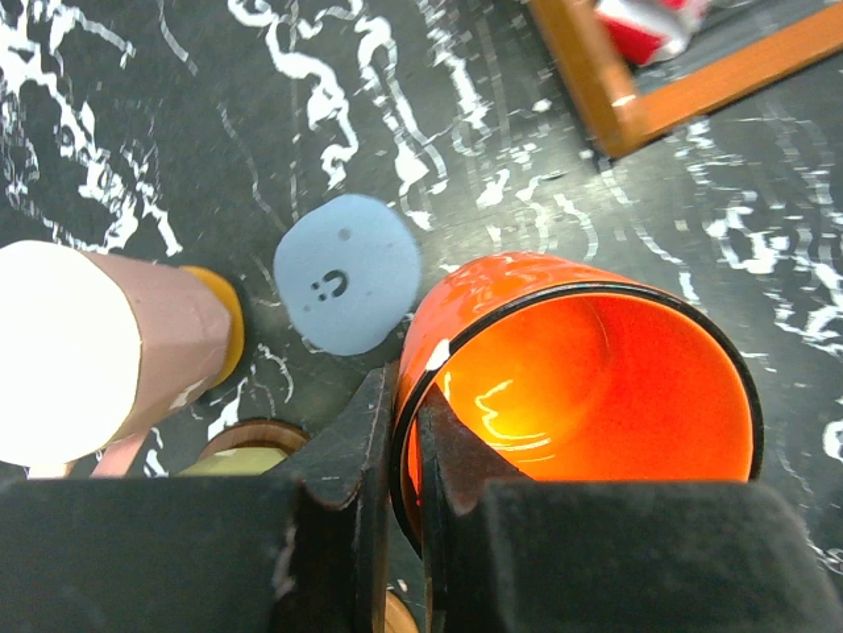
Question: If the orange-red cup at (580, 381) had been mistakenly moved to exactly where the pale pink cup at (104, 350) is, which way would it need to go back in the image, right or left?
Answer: right

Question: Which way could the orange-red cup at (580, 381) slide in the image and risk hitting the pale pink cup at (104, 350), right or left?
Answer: left

